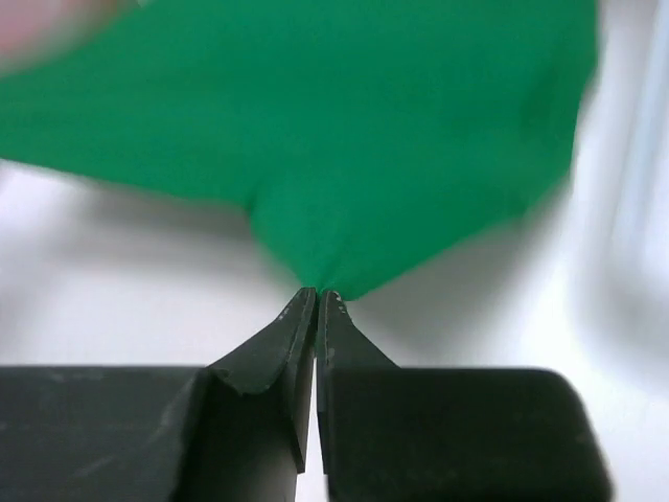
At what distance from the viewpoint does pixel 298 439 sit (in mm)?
105

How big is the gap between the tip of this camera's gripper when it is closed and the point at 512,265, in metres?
0.248

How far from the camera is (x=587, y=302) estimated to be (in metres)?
0.316

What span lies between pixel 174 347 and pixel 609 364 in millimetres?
394

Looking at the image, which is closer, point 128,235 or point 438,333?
point 438,333

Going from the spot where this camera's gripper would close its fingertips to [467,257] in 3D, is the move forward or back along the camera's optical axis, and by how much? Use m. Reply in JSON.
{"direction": "forward", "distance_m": 0.210}

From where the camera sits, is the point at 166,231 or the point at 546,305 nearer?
the point at 546,305

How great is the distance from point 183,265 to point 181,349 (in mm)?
93

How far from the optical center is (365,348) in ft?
0.301

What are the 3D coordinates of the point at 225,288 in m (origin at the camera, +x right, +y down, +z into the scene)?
(-0.115, 0.032, 0.429)

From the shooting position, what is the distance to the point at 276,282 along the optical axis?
0.409 m

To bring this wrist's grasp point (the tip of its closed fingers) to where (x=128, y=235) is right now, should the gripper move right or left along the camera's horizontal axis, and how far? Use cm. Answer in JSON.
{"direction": "left", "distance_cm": 24.5}

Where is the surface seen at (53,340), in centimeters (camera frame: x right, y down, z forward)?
(-33.8, 10.0, 48.7)

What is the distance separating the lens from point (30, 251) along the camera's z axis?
0.551 metres

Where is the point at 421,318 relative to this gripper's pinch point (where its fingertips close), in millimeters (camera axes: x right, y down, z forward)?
(81, 36, 205)

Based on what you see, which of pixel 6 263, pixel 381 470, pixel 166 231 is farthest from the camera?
pixel 6 263

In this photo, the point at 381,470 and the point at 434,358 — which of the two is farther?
the point at 434,358

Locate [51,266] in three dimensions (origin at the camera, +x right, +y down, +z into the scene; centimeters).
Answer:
(-37.0, 1.2, 52.8)

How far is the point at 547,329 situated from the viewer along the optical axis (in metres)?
0.320

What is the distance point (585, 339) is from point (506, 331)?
0.057 metres

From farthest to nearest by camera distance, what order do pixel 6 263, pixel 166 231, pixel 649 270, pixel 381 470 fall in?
1. pixel 6 263
2. pixel 166 231
3. pixel 649 270
4. pixel 381 470

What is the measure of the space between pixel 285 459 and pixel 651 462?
31.4cm

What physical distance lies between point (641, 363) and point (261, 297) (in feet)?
1.049

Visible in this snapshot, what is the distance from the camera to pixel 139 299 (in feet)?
1.519

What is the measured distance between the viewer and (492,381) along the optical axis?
1.34 inches

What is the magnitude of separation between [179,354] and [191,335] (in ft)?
0.076

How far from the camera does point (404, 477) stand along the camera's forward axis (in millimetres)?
29
